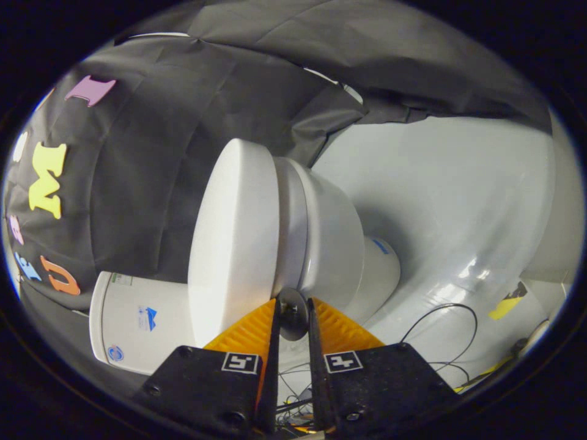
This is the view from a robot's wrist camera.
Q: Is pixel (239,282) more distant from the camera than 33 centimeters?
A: no
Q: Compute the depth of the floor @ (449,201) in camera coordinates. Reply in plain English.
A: It's roughly 35.6 centimeters from the lens.
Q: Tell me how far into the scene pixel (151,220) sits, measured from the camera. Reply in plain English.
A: Somewhere near 74.3 centimeters.
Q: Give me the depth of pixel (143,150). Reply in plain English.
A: Roughly 57.0 centimeters.
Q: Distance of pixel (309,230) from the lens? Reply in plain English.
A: Roughly 16.7 centimeters.
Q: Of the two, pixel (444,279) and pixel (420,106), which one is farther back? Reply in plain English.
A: It's pixel (420,106).
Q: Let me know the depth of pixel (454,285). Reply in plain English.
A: Maybe 28.4 centimeters.
